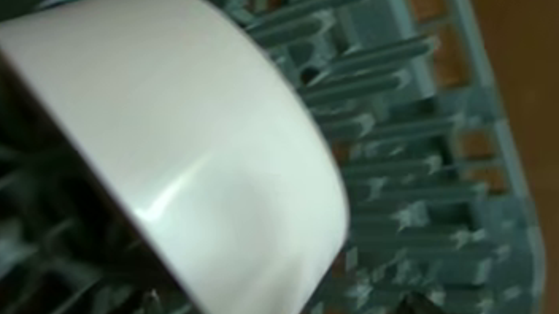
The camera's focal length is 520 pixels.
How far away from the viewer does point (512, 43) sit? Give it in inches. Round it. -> Roughly 21 in from the viewpoint.
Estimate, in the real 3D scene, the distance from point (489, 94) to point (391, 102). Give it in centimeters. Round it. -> That's roughly 7 cm.
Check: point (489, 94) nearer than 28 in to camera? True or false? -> True
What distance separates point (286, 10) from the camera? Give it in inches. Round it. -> Point (286, 10) sits about 12 in away.
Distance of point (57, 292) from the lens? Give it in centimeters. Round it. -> Maybe 20 cm.
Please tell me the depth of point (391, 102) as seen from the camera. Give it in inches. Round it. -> I'd say 16 in.
